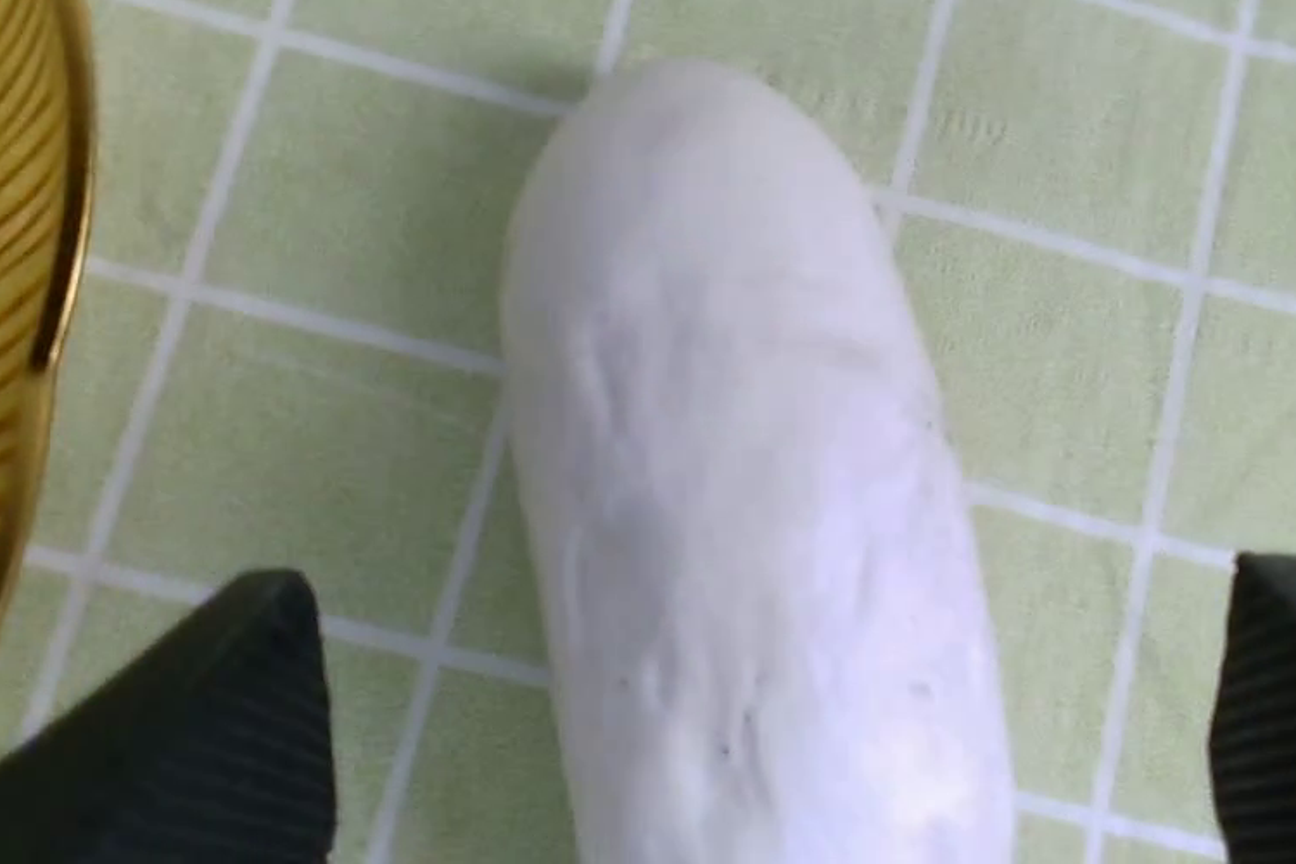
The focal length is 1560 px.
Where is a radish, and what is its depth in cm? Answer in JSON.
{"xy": [781, 728], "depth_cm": 16.1}
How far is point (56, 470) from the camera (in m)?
0.207
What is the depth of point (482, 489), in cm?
21.3
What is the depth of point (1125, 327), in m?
0.228
